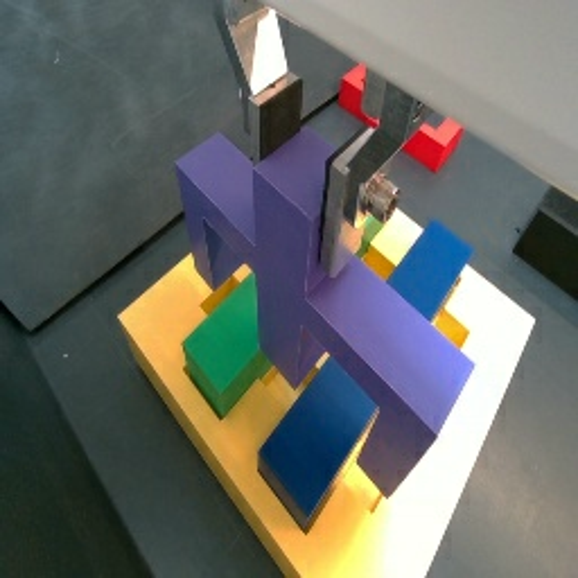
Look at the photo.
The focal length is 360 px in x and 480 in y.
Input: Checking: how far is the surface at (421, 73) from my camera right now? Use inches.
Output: Roughly 2.5 in from the viewpoint.
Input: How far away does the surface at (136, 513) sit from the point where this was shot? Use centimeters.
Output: Roughly 24.6 cm.
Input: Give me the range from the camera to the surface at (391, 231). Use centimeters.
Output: Close to 31.4 cm.
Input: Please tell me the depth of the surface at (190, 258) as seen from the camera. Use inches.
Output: It's about 11.2 in away.
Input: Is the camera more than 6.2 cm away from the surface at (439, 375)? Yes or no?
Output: yes
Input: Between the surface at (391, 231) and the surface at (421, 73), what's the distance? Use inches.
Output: 10.3 in
